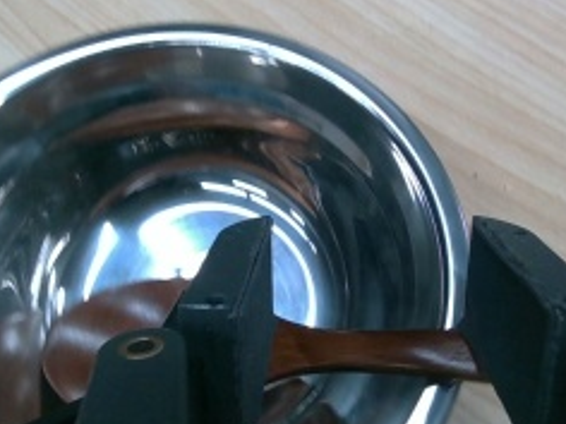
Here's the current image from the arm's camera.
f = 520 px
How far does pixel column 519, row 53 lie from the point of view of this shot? Pixel column 519, row 53 sits about 0.210m away.
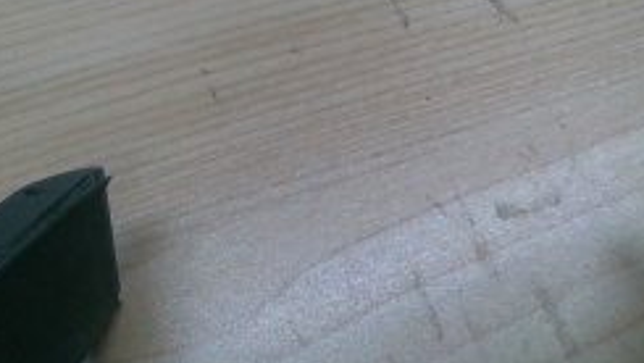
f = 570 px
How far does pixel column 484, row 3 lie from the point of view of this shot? Pixel column 484, row 3 sits about 0.121m away.
